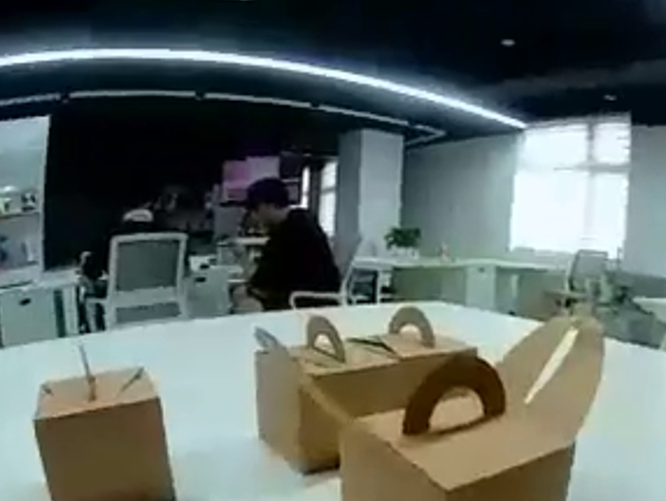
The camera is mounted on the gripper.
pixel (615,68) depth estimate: 3.66 metres.
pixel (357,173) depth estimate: 6.30 metres.
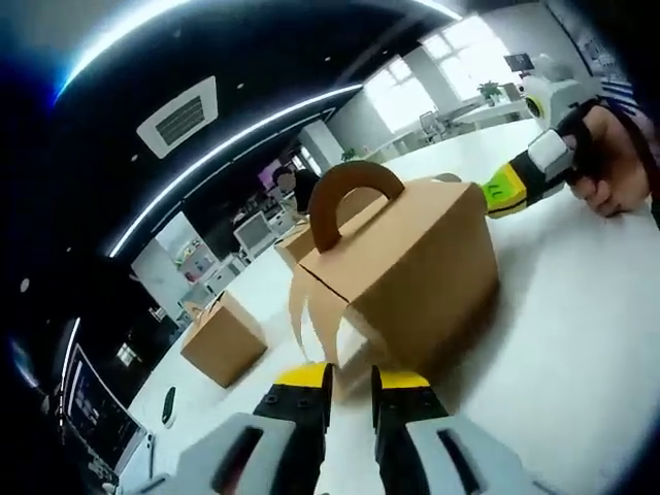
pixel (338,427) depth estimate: 0.12 metres.
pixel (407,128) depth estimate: 4.27 metres.
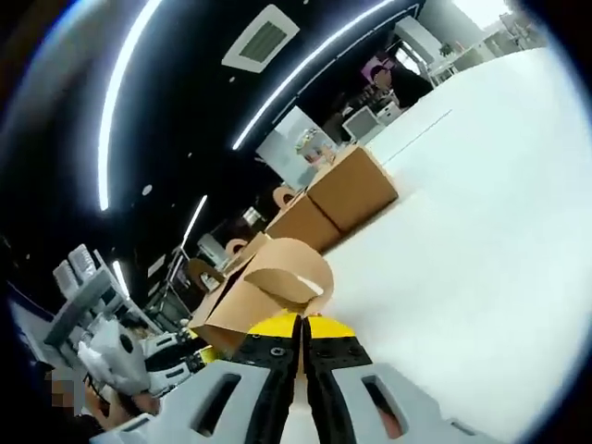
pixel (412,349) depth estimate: 0.08 metres.
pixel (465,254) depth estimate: 0.09 metres.
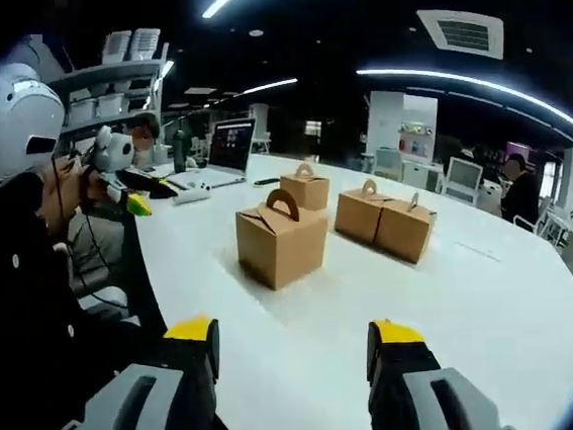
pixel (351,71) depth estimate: 3.41 metres.
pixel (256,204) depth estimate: 0.59 metres.
